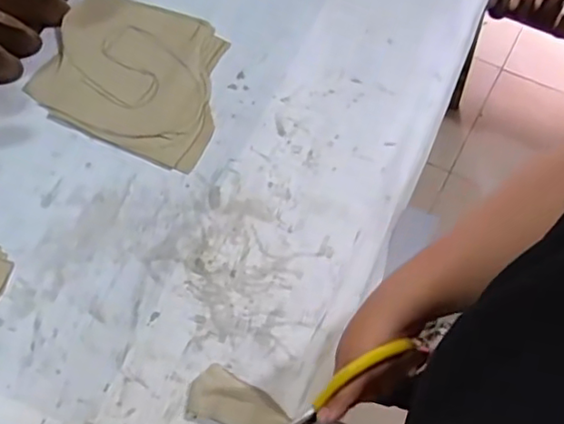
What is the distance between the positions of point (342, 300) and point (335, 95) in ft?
0.95

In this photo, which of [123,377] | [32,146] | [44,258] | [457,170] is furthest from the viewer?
[457,170]

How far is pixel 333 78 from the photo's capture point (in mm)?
809

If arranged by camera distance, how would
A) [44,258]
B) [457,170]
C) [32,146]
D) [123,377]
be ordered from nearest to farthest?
1. [123,377]
2. [44,258]
3. [32,146]
4. [457,170]

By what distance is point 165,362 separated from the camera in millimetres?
652

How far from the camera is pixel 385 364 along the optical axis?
50.1 cm

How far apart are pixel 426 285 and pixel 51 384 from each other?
41.4cm

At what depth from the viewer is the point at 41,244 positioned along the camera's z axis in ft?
2.40

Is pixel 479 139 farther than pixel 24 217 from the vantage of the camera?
Yes

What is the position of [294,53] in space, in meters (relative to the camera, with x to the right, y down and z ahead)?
(0.020, -0.220, 0.838)

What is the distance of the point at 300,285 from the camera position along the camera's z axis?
2.224 feet

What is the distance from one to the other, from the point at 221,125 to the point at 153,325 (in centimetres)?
26.8

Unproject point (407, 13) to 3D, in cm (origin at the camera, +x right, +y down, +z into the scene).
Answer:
(18.1, -28.4, 84.5)

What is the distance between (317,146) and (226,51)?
0.658ft

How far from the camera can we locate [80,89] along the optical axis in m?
0.82

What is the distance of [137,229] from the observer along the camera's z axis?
0.73 m

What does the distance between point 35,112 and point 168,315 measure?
13.44 inches

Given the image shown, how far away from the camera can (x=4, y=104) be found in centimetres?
83.6

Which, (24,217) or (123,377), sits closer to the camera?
(123,377)

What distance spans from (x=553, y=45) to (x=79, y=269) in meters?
1.54

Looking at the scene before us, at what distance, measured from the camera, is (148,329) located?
2.196ft

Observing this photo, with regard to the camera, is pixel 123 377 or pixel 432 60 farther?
pixel 432 60

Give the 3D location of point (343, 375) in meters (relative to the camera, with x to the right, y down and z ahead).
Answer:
(0.053, 0.137, 0.500)
